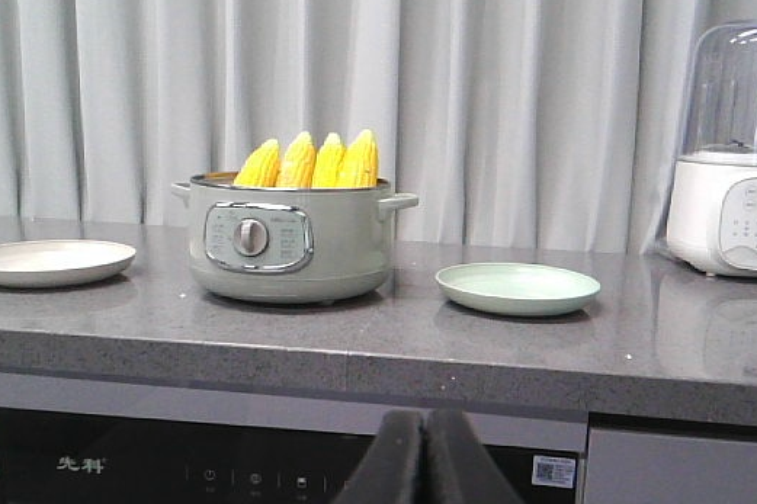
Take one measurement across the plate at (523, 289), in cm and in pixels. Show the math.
Physical size ~ 18.2 cm
Opposite edges: (442, 289), (599, 289)
Apparent size = 599 - 442 = 157 px
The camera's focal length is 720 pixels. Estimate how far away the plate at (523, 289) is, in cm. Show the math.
Depth = focal length * physical size / apparent size = 720 * 18.2 / 157 = 83.5 cm
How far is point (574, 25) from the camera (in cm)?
118.8
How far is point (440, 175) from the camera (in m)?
1.256
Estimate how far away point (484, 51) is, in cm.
120.8
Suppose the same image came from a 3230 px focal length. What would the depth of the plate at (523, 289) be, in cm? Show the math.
Depth = focal length * physical size / apparent size = 3230 * 18.2 / 157 = 374.4 cm
